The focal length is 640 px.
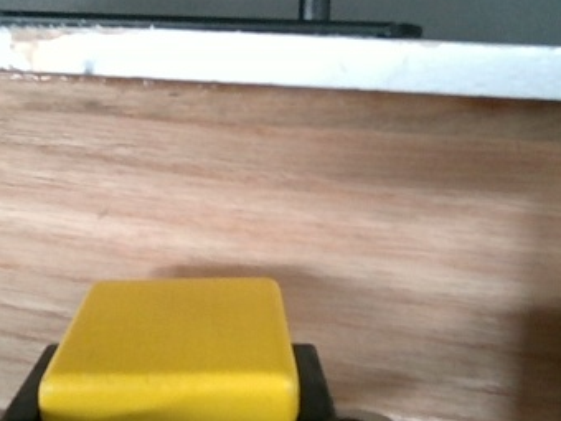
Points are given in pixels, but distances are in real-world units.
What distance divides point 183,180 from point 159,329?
0.054 m

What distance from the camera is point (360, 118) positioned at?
0.147 m

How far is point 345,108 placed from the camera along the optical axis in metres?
0.145

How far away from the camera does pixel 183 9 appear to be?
0.911ft

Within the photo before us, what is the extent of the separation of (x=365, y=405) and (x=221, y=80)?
119 millimetres

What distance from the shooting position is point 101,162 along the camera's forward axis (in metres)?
0.179

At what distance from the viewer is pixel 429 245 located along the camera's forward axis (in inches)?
7.09

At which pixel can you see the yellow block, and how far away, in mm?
(169, 415), 119 mm

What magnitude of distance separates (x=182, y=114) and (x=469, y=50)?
8.5 cm

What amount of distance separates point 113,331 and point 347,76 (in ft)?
0.236

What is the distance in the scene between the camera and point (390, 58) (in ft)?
0.345

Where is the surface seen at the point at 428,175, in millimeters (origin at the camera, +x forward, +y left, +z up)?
(176, -39, 10)

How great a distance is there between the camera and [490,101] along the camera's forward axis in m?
0.132

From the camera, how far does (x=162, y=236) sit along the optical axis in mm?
182

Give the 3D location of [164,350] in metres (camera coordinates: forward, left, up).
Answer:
(0.128, 0.023, -0.028)

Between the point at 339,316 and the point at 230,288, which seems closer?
the point at 230,288

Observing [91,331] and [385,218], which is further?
[385,218]

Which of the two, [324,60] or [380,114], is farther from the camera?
[380,114]
